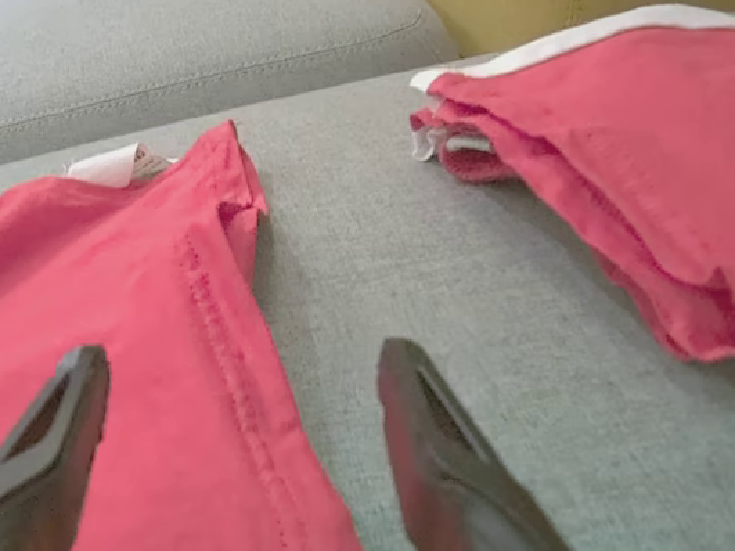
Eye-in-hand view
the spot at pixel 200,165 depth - 26.4 centimeters
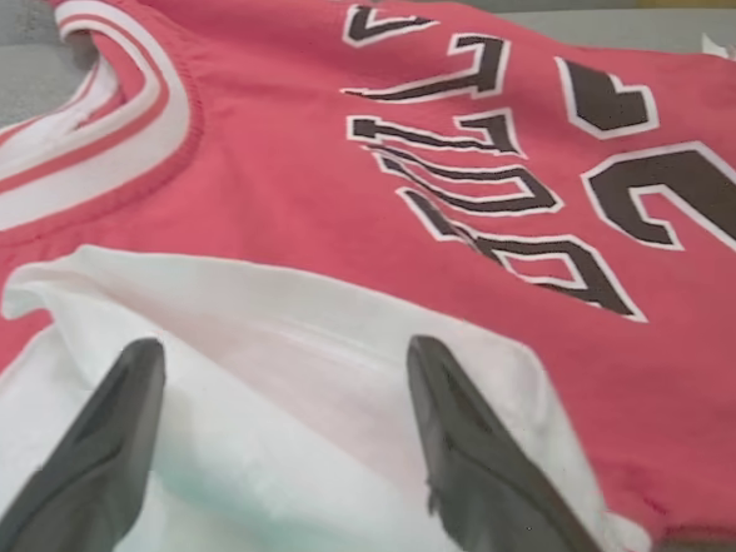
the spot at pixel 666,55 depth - 28.9 centimeters
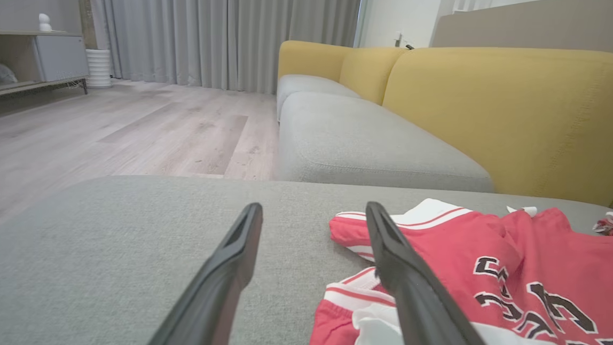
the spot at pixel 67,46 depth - 210.5 centimeters
